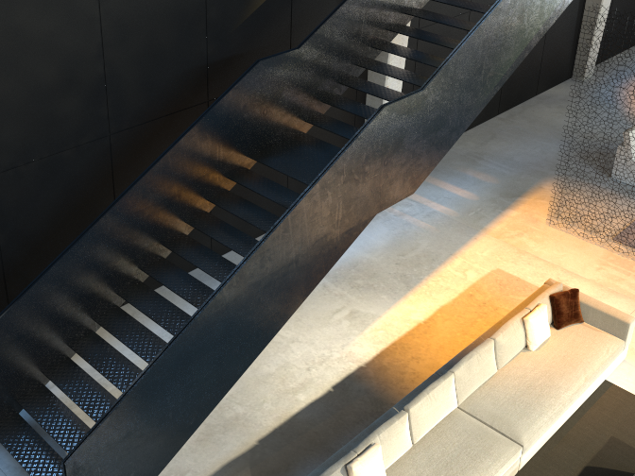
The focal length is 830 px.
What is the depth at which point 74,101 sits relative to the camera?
27.3ft

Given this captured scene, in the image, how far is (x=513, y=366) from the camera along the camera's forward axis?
8.86 m

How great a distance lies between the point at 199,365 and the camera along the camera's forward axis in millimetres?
7314

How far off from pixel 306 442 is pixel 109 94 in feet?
13.4

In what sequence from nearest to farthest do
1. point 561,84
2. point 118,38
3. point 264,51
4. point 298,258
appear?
1. point 298,258
2. point 118,38
3. point 264,51
4. point 561,84

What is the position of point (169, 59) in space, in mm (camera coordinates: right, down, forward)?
(-1650, -1982, 9045)

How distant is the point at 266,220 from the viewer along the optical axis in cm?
878

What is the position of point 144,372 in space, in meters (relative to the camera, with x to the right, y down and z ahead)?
(-1.41, 1.08, 6.86)

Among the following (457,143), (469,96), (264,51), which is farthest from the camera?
(457,143)

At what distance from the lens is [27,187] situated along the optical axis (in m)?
8.35

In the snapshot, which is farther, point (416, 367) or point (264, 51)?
point (264, 51)

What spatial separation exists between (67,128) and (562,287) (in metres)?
5.78

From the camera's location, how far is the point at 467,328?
10.00 metres

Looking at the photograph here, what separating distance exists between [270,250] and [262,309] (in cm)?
60

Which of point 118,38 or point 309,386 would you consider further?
point 309,386

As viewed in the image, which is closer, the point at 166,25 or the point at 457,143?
the point at 166,25

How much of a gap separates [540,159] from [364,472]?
26.8ft

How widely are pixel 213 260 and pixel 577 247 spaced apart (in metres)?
5.49

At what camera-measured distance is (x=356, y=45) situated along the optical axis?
10.0 m

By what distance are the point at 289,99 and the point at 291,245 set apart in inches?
97.7

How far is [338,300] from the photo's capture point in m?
10.3

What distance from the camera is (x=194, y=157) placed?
8.70 m

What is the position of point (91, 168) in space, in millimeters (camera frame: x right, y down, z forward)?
(-2446, -748, 8849)
